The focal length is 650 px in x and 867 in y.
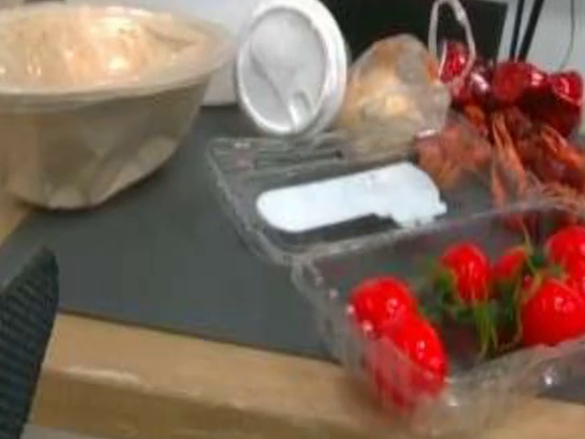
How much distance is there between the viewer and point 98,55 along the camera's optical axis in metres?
0.430

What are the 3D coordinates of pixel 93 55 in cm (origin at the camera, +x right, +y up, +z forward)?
(-13.2, 8.2, 42.8)

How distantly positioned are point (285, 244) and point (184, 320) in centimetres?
6.4

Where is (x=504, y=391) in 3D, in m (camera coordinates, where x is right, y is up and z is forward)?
(0.077, -0.047, 0.238)

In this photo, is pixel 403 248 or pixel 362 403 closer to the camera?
pixel 362 403

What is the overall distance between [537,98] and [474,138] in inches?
5.53

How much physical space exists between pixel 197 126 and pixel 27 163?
0.184 meters

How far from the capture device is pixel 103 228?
0.341 metres

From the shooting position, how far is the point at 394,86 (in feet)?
1.496

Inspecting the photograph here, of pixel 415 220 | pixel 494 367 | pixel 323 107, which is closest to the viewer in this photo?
pixel 494 367

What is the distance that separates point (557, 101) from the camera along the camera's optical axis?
0.533 m

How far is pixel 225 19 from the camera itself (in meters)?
0.493

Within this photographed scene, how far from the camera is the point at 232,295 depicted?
0.307m

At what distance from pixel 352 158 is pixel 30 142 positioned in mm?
188

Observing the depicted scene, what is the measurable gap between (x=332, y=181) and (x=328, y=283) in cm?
9.6

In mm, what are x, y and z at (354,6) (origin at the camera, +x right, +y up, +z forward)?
(70, 175, 714)

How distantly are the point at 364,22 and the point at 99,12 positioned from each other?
13.99 inches

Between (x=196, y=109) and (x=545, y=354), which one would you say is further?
(x=196, y=109)

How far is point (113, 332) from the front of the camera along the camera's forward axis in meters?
0.270

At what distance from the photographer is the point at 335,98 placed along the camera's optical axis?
0.456 meters

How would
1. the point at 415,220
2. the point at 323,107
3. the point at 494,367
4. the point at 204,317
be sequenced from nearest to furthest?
the point at 494,367 → the point at 204,317 → the point at 415,220 → the point at 323,107

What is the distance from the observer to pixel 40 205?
1.130 ft

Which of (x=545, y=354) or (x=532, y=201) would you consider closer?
(x=545, y=354)
